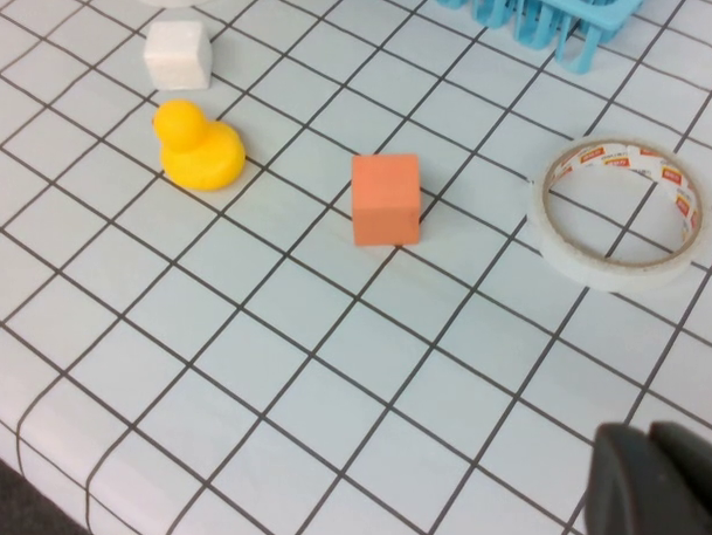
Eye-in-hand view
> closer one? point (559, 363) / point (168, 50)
Point (559, 363) is the nearer one.
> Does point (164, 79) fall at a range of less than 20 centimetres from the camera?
no
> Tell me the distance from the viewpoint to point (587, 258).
Point (587, 258) sits about 37.0 centimetres away.
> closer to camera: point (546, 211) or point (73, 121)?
That's point (546, 211).
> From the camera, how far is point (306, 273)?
That's 39.0 centimetres.
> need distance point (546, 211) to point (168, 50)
About 24.9 centimetres, straight-line.
